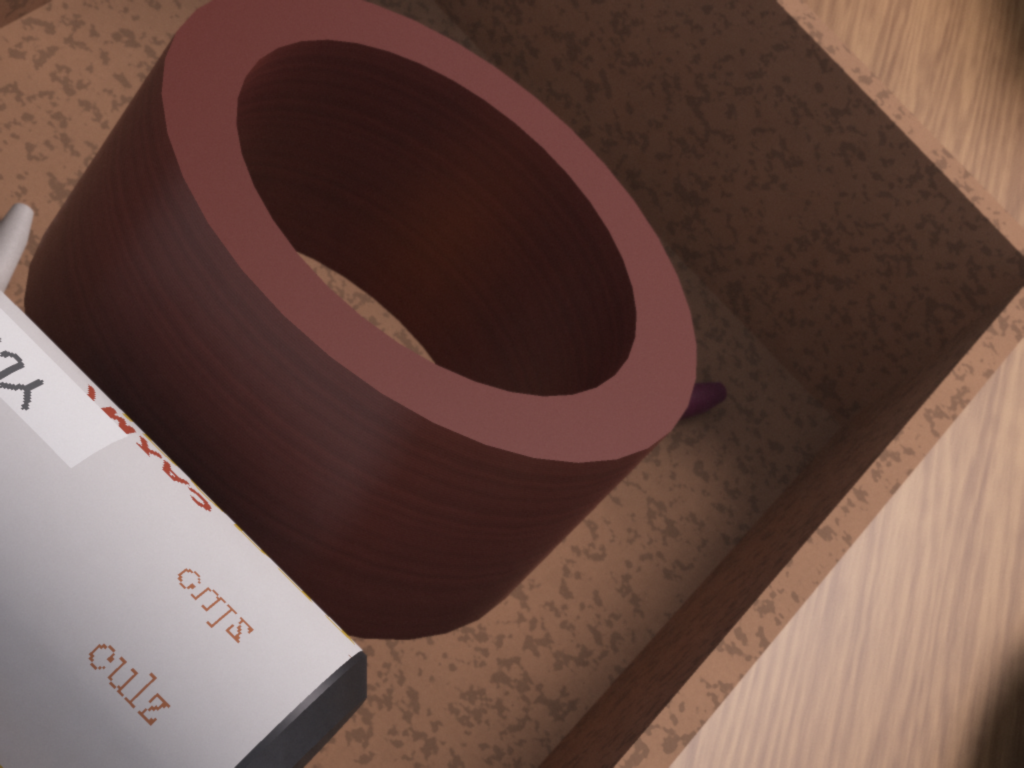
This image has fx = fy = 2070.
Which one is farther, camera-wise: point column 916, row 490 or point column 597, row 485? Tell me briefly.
The farther one is point column 916, row 490.
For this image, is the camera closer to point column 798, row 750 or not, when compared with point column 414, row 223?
No
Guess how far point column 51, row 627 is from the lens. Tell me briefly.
It's 10.2 inches away.
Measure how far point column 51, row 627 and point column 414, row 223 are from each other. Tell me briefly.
Somewhere around 5.5 inches.
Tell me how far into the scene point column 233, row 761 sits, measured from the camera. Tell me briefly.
About 10.2 inches.
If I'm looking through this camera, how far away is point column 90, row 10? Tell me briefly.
Close to 17.5 inches.
